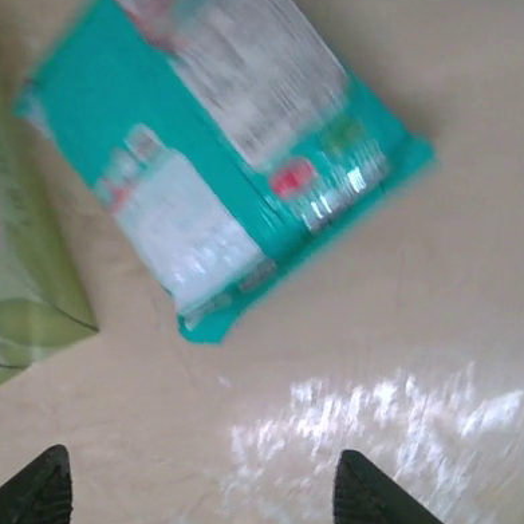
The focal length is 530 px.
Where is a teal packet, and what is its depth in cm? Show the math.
Location: (196, 101)
Edge pixels: (108, 208), (315, 31)
Size in the image = sqrt((315 - 108)**2 + (208 - 31)**2) = 272 px
True size ~ 11.3 cm
Distance = focal length * true size / size in the image = 530 * 11.3 / 272 = 22.0 cm
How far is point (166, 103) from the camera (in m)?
0.21
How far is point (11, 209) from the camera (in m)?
0.25
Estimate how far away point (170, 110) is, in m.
0.21
